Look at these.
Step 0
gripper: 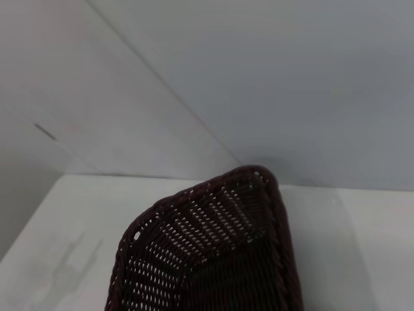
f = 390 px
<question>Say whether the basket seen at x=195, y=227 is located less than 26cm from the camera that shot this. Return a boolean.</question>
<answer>False</answer>
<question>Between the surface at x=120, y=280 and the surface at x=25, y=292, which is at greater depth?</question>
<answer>The surface at x=25, y=292.</answer>
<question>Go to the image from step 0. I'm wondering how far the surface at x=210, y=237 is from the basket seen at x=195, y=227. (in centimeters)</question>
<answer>2.6cm.</answer>
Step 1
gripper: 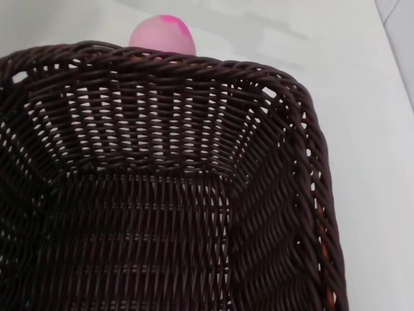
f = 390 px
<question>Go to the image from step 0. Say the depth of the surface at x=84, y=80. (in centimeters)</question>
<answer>47.1cm.</answer>
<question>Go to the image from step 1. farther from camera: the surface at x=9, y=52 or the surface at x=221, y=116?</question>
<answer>The surface at x=9, y=52.</answer>
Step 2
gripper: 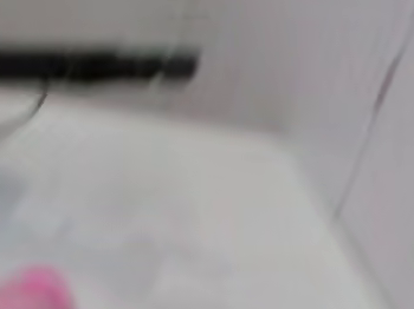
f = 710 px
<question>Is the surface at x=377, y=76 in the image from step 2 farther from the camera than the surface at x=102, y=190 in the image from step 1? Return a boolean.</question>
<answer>True</answer>
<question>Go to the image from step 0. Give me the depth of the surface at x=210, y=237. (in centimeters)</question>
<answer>48.6cm.</answer>
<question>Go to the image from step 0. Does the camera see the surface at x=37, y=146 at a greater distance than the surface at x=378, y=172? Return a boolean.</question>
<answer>True</answer>
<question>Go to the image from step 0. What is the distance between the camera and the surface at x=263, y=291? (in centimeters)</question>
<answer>41.2cm.</answer>
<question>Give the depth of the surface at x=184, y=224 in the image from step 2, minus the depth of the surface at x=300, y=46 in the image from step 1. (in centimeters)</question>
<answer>14.6cm.</answer>
